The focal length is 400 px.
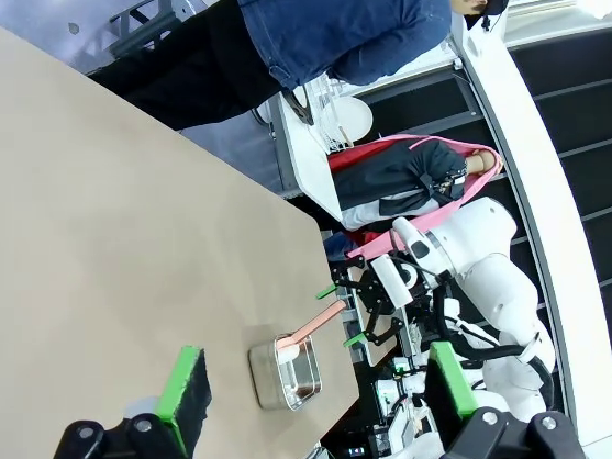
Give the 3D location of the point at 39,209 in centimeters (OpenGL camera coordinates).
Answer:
(-25.7, 2.2, -32.5)

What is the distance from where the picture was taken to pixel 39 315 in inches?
11.52

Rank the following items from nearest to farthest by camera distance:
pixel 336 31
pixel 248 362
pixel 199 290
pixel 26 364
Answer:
pixel 26 364
pixel 199 290
pixel 248 362
pixel 336 31

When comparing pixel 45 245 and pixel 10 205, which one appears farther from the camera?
pixel 45 245

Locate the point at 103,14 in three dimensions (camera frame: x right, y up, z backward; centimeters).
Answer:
(-107.3, 114.8, -172.1)

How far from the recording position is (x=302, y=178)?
53.96 inches

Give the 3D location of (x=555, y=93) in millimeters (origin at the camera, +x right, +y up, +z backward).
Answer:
(3230, 1797, -4291)

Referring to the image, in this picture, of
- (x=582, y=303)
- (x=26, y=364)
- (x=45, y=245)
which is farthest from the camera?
(x=582, y=303)

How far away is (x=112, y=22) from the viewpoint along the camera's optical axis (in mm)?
1780

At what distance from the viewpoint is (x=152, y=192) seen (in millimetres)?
515

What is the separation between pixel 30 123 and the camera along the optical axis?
332 millimetres

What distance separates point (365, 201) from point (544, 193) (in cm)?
325.5

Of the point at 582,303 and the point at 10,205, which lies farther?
the point at 582,303

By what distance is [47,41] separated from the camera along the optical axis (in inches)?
51.35

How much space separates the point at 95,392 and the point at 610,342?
526.1cm

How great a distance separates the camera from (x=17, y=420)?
231 mm

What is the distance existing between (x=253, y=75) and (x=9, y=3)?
117.6cm

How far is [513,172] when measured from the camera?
441.7 cm

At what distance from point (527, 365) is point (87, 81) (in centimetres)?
77.9

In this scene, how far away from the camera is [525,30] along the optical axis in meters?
4.366

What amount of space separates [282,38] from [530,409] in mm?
979

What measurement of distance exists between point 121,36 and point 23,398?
6.757 feet
